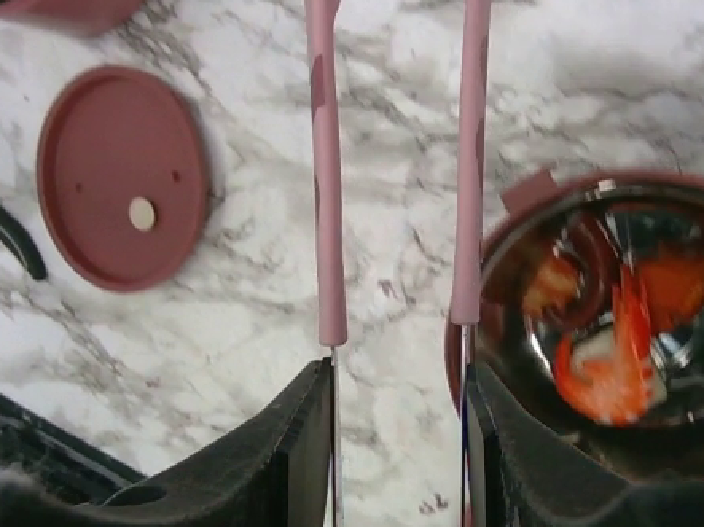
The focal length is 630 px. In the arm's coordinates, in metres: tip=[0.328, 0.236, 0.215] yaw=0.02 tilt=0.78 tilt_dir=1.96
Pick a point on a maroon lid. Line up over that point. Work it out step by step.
Maroon lid: at (118, 158)
Spot straight below the gripper: (539, 280)
Offset right in the picture ≈ -0.281 m
Offset up in the picture ≈ 0.072 m
Picture right, in the arm's axes = (cos(yaw), sin(yaw)) = (cos(0.02), sin(0.02)) = (1.000, 0.020)
Picture up, in the arm's axes = (-sin(yaw), cos(yaw)) = (-0.020, 1.000)
Move = offset right * picture right + offset up * picture up = -0.281 * (1.000, 0.020) + 0.072 * (-0.020, 1.000) = (-0.282, 0.066) m
Goal = tip + move = (0.328, 0.236) + (-0.282, 0.066) = (0.046, 0.302) m
Distance to move = sqrt((-0.282)^2 + 0.066^2) = 0.290 m
Lined up already (within 0.02 m)? 0.290 >= 0.02, so no
